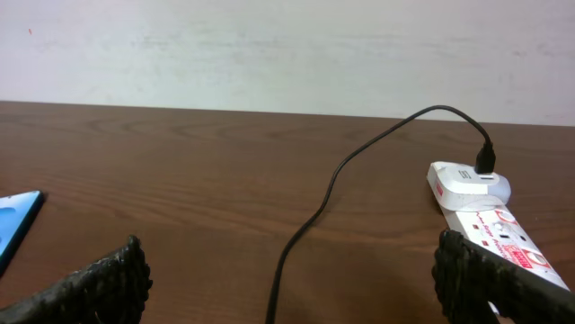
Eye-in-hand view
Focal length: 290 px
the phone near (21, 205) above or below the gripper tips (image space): Above
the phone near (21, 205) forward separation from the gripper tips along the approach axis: 23.8 centimetres
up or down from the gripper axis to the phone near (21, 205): Down
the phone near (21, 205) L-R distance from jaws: Left 33.8 centimetres
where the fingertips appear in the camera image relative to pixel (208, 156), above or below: Below
